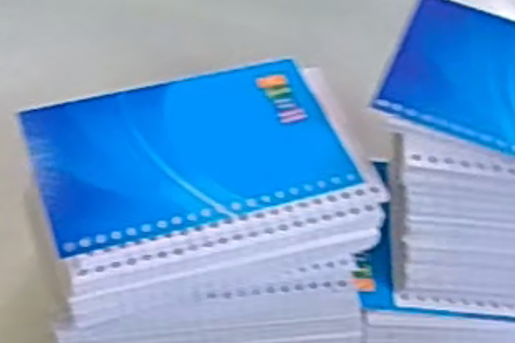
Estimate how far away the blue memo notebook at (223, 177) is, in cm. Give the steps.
Edges: (40, 206), (350, 143)
Real span ≈ 13.4 cm
Span in pixels = √((350 − 40)² + (206 − 143)²) = 316 px
Focal length ≈ 950 px
Depth = focal length × real span ÷ span in pixels = 950 × 13.4 ÷ 316 = 40.3 cm
